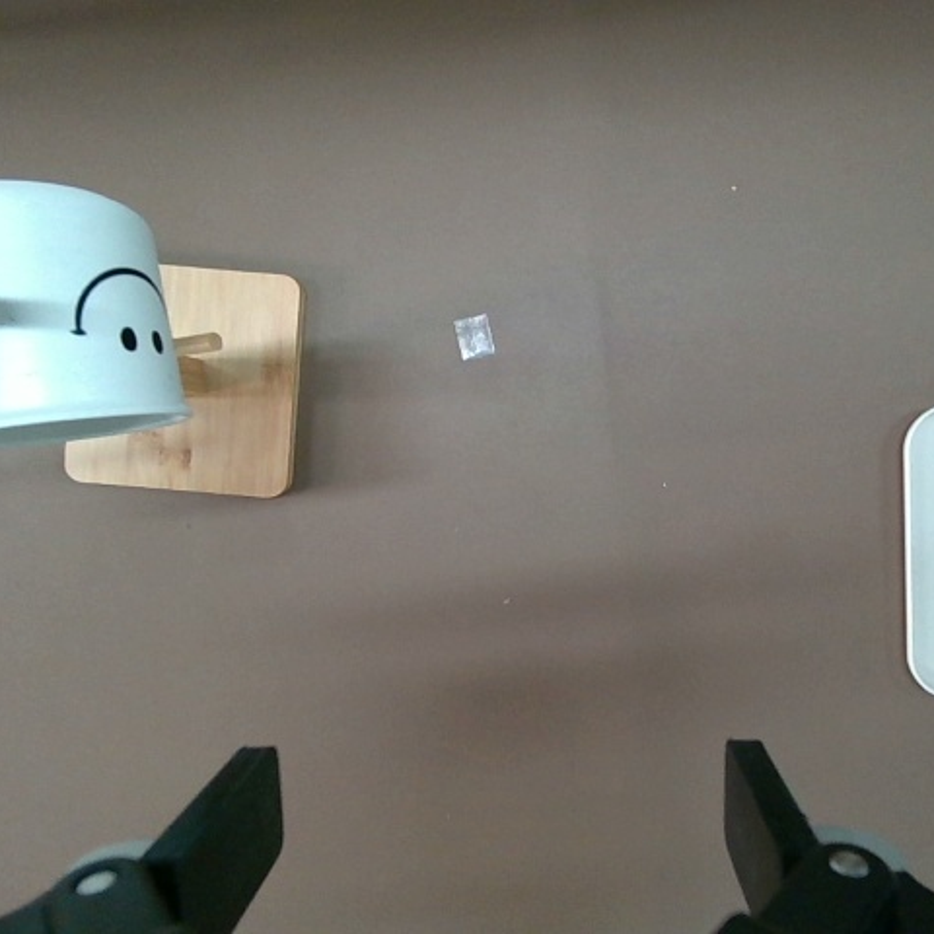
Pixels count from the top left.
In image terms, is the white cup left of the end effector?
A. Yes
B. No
A
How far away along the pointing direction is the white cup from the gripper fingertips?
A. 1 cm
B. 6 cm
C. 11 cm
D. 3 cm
C
